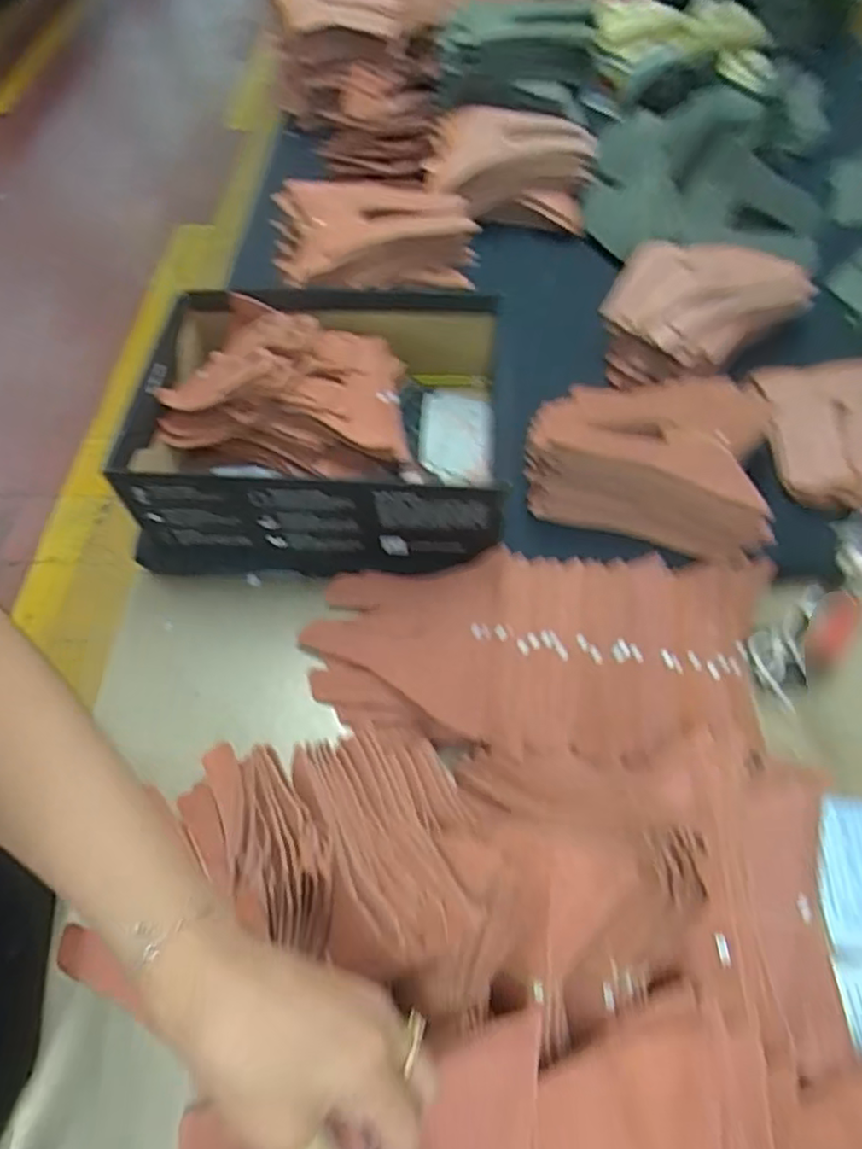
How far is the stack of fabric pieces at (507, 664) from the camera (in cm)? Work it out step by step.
Opposite edges: (301, 639), (745, 665)
Actual span ≈ 38.1 cm
Span in the image = √((745 - 301)² + (665 - 639)²) = 445 px
Focal length ≈ 680 px
Distance = focal length × actual span / span in the image = 680 × 38.1 / 445 = 58.2 cm
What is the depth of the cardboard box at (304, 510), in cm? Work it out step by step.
Opposite edges: (109, 453), (493, 453)
Actual span ≈ 37.7 cm
Span in the image = 493 - 109 = 384 px
Distance = focal length × actual span / span in the image = 680 × 37.7 / 384 = 66.8 cm
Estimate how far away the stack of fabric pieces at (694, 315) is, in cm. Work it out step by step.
Opposite edges: (602, 319), (815, 289)
Actual span ≈ 23.2 cm
Span in the image = √((815 - 602)² + (319 - 289)²) = 215 px
Distance = focal length × actual span / span in the image = 680 × 23.2 / 215 = 73.4 cm
